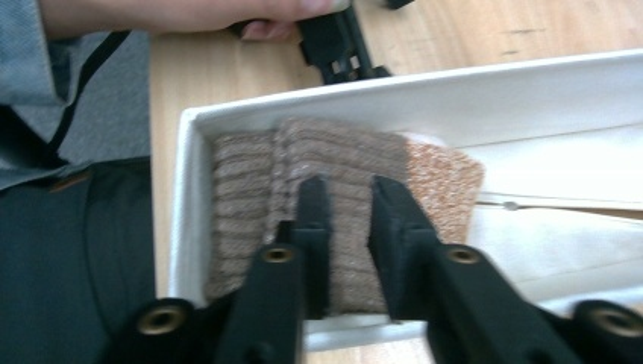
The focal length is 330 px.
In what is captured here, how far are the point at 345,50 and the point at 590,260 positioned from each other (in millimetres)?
213

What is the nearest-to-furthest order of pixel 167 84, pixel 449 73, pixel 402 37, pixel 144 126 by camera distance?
1. pixel 449 73
2. pixel 167 84
3. pixel 402 37
4. pixel 144 126

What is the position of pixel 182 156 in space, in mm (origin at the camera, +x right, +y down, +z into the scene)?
(-58, -10, 138)

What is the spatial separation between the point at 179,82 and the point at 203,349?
0.242 meters

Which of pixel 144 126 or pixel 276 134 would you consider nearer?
pixel 276 134

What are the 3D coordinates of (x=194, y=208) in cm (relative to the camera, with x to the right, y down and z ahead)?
(-5.5, 1.2, 14.4)

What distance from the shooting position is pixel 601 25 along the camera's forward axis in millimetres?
290

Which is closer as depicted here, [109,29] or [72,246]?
[109,29]

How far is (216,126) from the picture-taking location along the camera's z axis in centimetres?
15.2

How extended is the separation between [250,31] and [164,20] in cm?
5.8

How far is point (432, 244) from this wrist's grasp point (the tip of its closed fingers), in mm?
40

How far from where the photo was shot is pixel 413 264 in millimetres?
78

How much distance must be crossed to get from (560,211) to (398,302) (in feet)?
0.674

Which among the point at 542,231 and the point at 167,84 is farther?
the point at 167,84

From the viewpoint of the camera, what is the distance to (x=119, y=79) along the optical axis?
968 millimetres

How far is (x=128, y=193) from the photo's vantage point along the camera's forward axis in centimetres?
30.3

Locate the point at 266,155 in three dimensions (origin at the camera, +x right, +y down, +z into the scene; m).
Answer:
(-0.026, -0.012, 0.157)

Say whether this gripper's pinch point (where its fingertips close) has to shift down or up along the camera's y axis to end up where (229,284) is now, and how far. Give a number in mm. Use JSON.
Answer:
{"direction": "down", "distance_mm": 36}

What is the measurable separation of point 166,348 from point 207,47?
26.2 cm

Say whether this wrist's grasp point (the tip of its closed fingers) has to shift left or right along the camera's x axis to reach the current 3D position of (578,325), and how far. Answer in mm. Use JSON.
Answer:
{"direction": "right", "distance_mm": 36}

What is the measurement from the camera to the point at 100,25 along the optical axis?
22.0 centimetres

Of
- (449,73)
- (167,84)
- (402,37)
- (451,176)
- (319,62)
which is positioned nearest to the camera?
(449,73)

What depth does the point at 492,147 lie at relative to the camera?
0.240 m

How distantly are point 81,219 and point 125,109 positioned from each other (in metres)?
0.795

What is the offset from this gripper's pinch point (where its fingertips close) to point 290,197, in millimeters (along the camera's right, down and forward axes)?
(-22, 0, 29)

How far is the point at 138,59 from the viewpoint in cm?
99.3

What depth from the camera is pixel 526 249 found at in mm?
218
